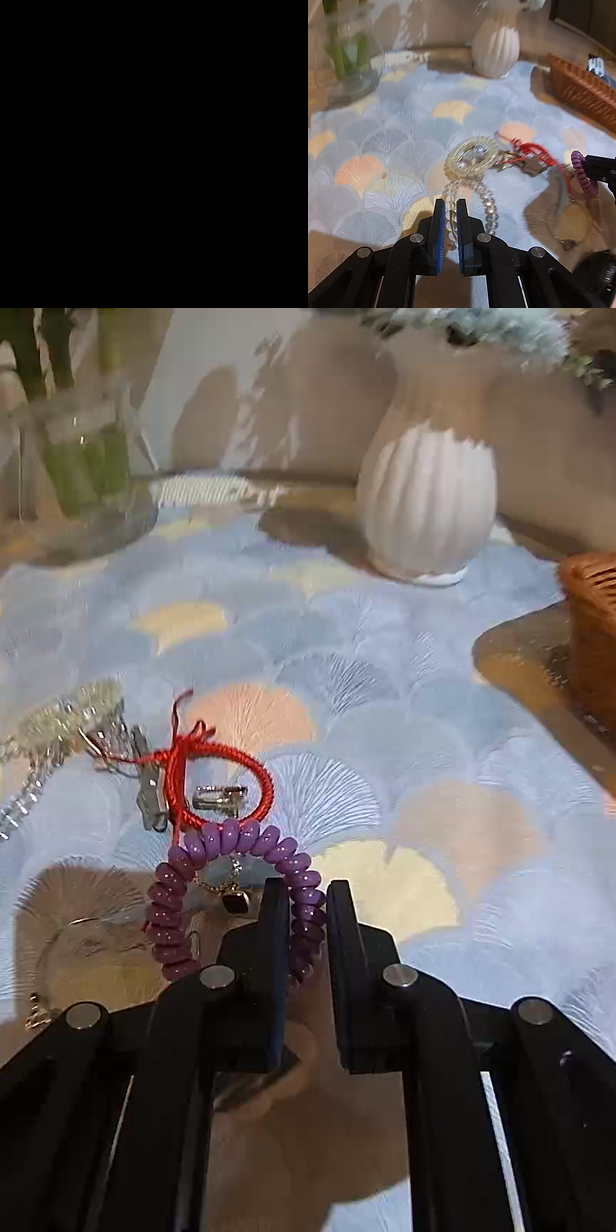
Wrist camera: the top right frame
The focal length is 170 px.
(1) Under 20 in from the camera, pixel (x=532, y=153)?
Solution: yep
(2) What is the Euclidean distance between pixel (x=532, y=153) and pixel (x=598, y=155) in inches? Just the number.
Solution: 5.8
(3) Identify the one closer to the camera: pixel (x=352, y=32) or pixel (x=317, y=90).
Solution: pixel (x=352, y=32)
